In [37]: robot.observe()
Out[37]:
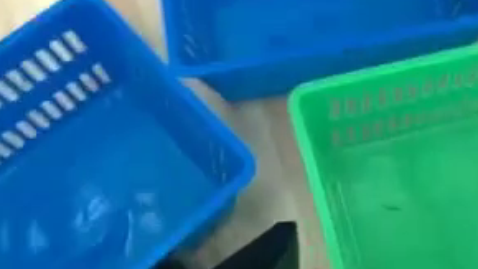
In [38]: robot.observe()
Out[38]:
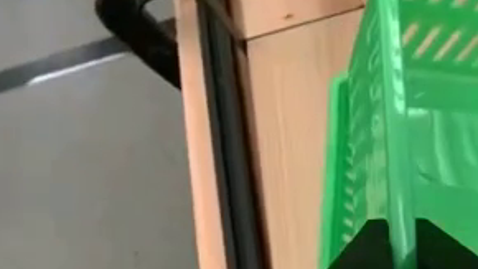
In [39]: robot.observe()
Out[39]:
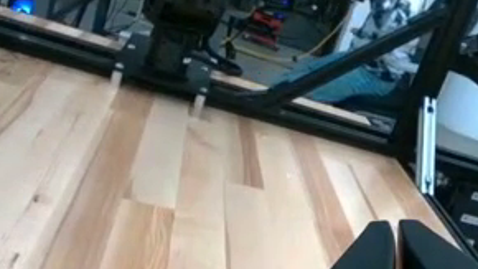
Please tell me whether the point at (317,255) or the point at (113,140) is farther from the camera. The more distant is the point at (113,140).
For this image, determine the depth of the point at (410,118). The camera is 77.7 centimetres from the point at (410,118).
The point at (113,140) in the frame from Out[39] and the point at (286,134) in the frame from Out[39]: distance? Roughly 26.1 centimetres.
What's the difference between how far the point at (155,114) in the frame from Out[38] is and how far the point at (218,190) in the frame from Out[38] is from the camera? 108.8 centimetres behind.
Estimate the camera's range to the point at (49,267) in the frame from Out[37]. The camera is 26.0 centimetres from the point at (49,267) in the frame from Out[37].
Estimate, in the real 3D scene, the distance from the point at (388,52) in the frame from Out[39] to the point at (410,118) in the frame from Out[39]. About 10.7 centimetres apart.
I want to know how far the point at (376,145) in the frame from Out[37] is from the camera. Looks like 25.6 centimetres.
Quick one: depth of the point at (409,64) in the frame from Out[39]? The camera is 80.2 centimetres from the point at (409,64) in the frame from Out[39].
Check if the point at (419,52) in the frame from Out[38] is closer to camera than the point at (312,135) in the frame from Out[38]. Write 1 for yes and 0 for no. 1
